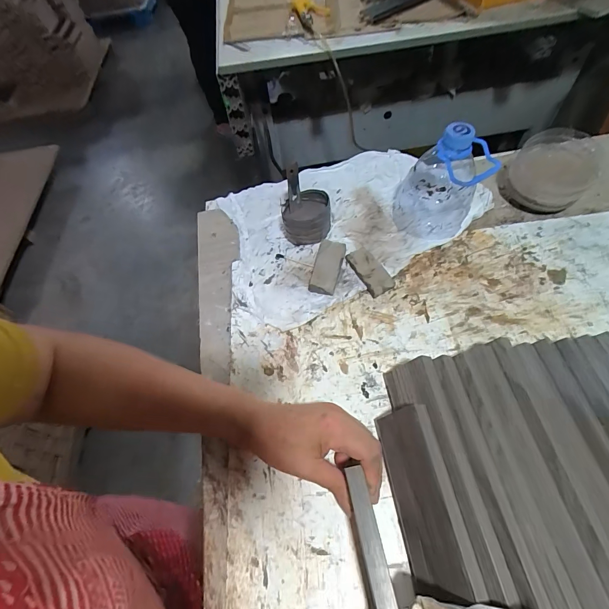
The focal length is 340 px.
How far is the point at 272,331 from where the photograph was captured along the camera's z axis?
1.366 feet

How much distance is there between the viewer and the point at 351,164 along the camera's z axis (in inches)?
21.98

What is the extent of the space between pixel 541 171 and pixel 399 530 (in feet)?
1.616

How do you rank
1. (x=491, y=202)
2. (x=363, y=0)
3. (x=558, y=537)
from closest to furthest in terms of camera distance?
(x=558, y=537) < (x=491, y=202) < (x=363, y=0)

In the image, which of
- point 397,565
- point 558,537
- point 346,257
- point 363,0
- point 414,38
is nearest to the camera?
point 558,537

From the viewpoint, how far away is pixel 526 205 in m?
0.488

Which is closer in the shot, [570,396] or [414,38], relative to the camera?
[570,396]

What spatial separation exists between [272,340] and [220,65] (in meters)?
0.910

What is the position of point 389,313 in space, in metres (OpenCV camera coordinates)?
(0.104, 0.011, 0.418)

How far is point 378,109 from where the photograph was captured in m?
1.380

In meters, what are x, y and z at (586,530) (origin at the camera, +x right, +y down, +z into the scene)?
(0.211, 0.169, 0.258)

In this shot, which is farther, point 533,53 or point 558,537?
point 533,53

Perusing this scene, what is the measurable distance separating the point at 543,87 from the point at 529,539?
1.688 meters

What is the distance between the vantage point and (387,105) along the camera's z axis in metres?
1.376

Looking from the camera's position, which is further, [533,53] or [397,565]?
[533,53]

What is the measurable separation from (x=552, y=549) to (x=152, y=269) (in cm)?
209.9

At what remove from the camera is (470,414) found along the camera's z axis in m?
0.308

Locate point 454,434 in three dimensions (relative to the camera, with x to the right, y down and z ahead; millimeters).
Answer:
(131, 114, 301)

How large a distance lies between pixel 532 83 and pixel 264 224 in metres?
1.436

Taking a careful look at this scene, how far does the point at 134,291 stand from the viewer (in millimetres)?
2014

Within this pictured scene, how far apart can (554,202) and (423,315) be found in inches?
10.38

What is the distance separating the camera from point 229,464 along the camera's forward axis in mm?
340

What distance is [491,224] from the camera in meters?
0.490
